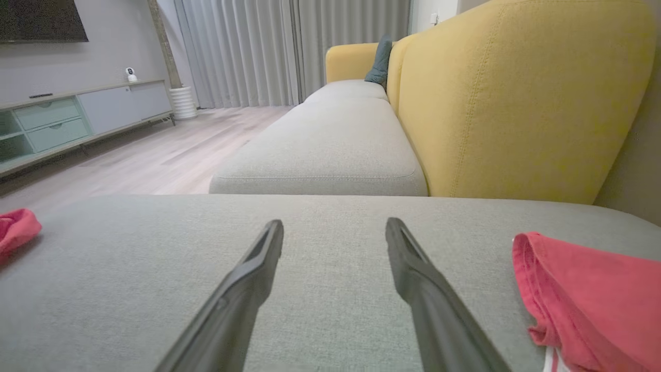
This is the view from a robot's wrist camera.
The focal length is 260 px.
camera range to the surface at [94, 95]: 2.0 metres
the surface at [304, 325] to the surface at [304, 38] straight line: 3.8 metres
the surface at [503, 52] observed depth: 0.4 metres
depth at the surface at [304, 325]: 0.2 metres
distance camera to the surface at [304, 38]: 3.3 metres
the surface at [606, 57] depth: 0.4 metres
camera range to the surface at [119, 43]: 2.5 metres
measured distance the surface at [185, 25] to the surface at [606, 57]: 4.4 metres
